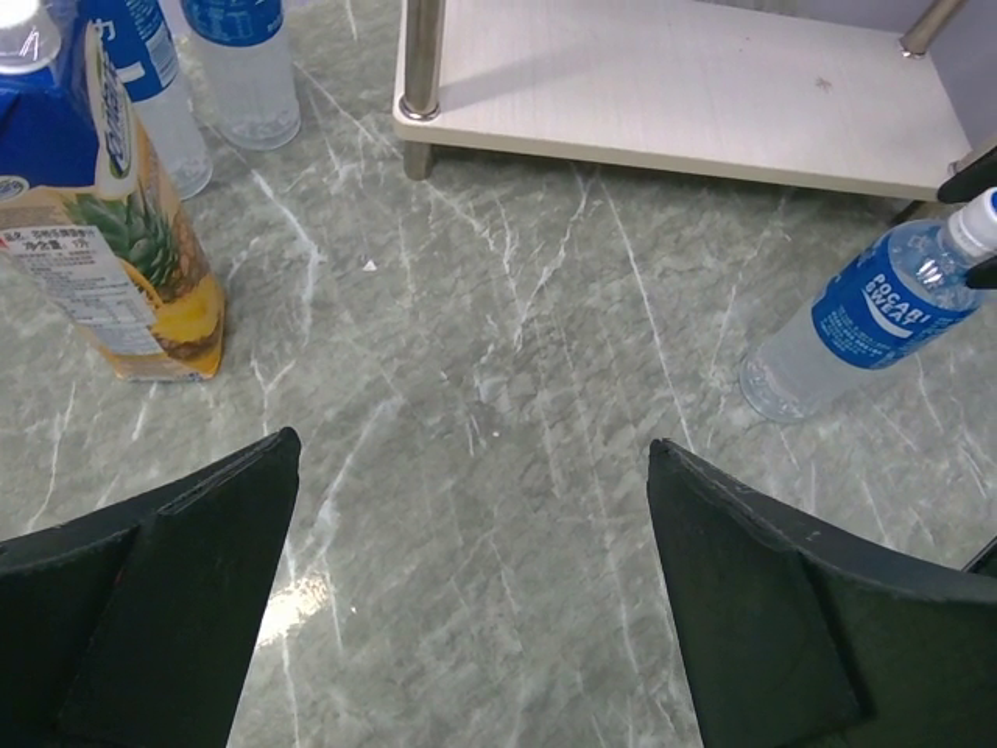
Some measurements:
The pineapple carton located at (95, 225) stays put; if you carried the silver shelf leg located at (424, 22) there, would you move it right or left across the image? left
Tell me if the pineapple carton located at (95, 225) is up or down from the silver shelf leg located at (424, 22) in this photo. down
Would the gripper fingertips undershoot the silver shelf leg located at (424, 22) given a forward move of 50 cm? no
